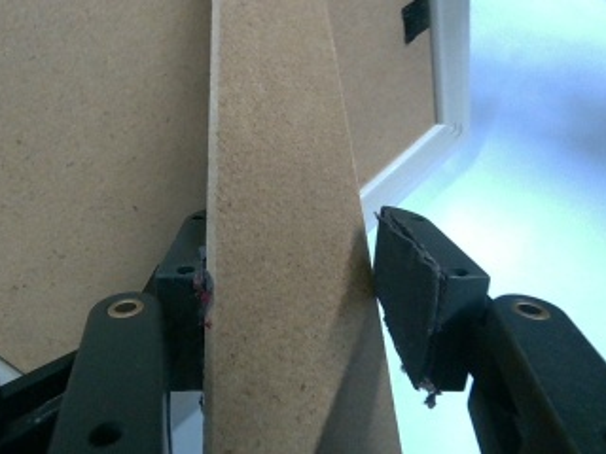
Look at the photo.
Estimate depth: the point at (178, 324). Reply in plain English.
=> The camera is 74 mm from the point at (178, 324).
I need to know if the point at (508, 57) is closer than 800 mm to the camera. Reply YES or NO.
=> YES
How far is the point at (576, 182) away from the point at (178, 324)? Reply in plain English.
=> Just about 265 mm.
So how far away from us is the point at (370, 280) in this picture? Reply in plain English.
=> It's roughly 96 mm from the lens.
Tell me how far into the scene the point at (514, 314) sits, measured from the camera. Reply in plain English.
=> 70 mm.
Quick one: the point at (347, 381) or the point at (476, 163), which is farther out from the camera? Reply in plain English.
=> The point at (476, 163) sits farther back.
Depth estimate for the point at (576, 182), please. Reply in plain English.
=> About 259 mm.
